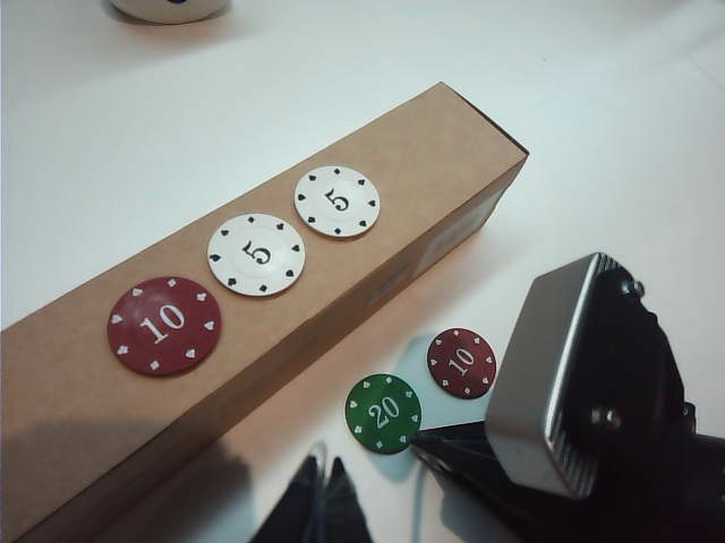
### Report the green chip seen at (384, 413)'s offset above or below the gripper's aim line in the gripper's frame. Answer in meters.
0.107 down

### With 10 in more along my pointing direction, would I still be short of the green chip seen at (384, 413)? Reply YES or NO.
NO

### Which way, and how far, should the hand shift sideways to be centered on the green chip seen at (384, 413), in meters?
0.014 to the right

